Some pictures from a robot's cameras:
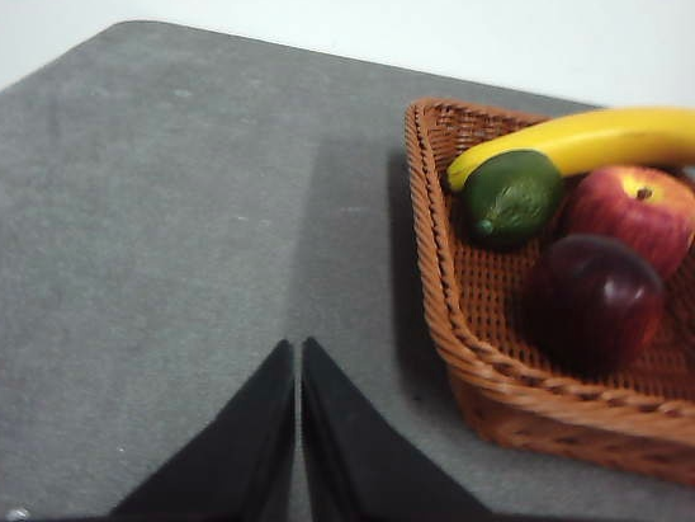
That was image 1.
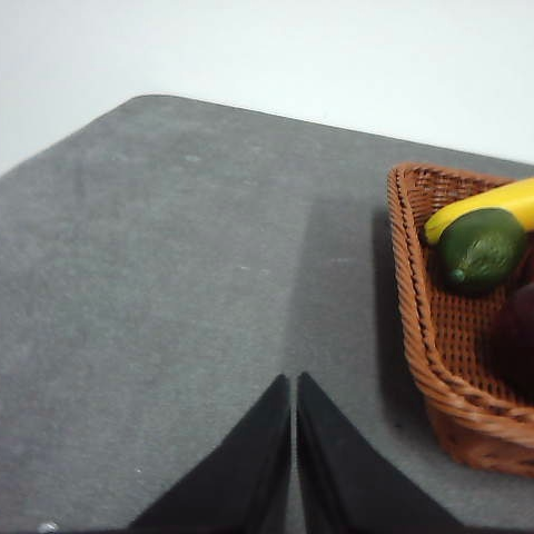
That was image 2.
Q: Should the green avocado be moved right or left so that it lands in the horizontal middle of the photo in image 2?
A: Left.
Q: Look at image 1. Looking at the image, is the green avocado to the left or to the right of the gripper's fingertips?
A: Right.
